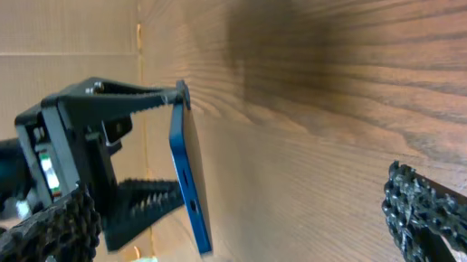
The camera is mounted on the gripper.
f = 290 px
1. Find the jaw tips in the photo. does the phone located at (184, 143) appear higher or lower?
Higher.
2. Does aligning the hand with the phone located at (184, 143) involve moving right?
No.
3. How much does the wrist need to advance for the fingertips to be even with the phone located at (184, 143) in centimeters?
About 5.0 centimetres.
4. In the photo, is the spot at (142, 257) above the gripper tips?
No.
